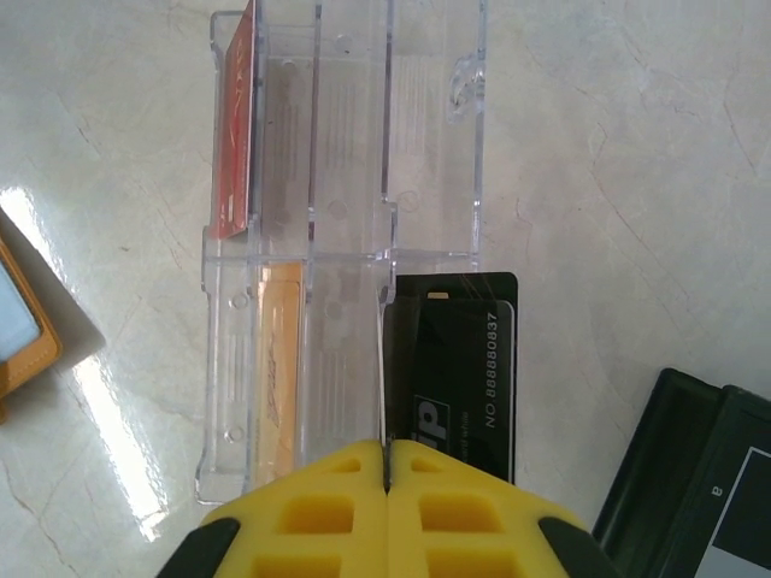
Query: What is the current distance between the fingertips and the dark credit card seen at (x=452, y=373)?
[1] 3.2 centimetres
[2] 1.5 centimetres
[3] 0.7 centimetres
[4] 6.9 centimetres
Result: [1]
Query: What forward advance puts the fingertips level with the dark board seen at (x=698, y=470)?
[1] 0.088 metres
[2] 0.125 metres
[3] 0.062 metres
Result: [3]
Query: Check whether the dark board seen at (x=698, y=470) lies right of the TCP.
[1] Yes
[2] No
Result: [1]
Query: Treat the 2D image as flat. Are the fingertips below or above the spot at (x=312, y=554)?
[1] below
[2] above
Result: [2]
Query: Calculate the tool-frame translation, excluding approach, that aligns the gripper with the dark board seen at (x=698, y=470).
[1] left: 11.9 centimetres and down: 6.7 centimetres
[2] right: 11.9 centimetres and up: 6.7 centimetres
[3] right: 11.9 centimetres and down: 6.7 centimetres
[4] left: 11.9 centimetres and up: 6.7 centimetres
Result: [3]
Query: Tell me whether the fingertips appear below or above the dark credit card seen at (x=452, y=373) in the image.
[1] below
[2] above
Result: [1]
